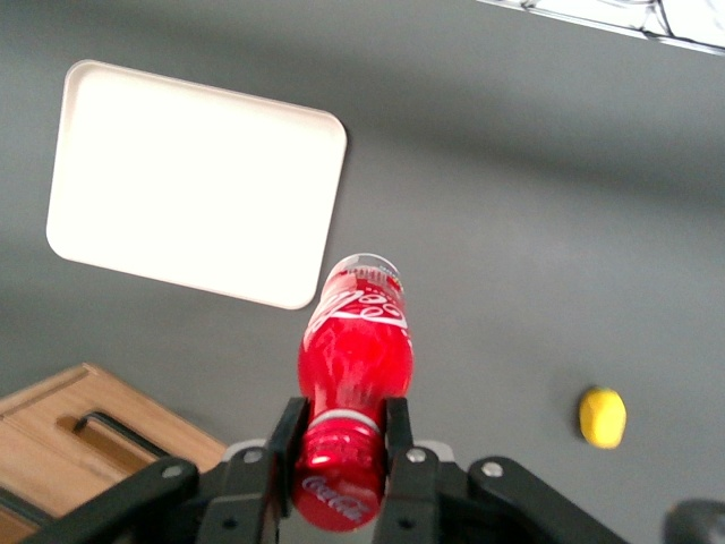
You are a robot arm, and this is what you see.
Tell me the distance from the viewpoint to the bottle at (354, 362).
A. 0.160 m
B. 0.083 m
A
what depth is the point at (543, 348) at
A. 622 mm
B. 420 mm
A
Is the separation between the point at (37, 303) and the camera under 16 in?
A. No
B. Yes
A
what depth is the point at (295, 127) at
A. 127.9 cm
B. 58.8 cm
B
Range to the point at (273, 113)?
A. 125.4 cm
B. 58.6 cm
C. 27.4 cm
B
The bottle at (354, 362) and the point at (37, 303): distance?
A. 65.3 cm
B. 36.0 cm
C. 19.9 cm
A
